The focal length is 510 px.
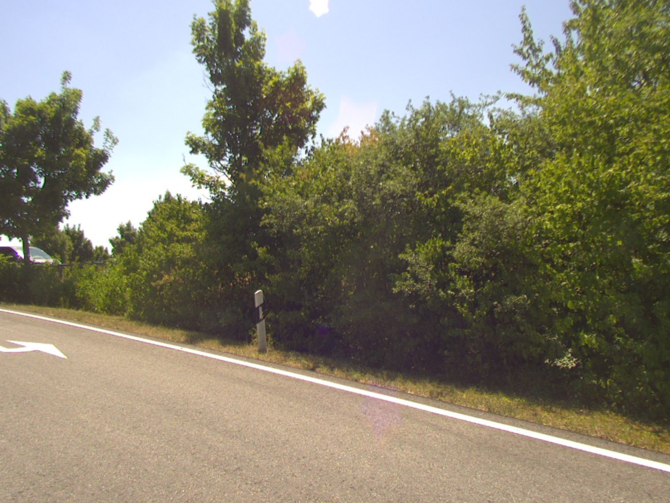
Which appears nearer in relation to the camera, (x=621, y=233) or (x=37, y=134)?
(x=621, y=233)

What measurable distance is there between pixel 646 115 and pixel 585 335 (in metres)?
2.75

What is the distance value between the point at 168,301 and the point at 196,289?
7.74ft

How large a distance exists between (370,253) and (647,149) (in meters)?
3.84

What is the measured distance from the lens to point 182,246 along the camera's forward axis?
11076 millimetres

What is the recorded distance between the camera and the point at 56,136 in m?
17.6

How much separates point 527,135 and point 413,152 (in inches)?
79.0

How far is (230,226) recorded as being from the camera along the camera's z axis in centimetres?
1039

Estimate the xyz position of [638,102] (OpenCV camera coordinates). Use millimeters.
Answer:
(3649, -1742, 6286)

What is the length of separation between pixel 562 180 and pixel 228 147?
901 centimetres

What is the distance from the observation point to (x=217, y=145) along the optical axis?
12777 mm

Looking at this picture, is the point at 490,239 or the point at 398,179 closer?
the point at 490,239

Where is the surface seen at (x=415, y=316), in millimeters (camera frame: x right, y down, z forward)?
(1074, 854, 6911)

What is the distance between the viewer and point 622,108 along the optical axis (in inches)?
263

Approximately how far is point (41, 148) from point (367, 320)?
15.8m

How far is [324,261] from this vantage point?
8.24 m

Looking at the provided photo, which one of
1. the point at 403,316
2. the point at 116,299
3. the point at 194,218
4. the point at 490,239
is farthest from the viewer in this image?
the point at 116,299

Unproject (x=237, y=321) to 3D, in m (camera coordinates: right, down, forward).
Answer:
(-1.96, 1.36, 10.09)

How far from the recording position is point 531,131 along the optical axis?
8.76 m

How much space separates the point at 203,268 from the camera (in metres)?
10.2

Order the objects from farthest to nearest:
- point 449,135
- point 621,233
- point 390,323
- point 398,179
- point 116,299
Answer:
point 116,299
point 398,179
point 449,135
point 390,323
point 621,233

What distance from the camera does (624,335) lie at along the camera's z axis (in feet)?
17.3
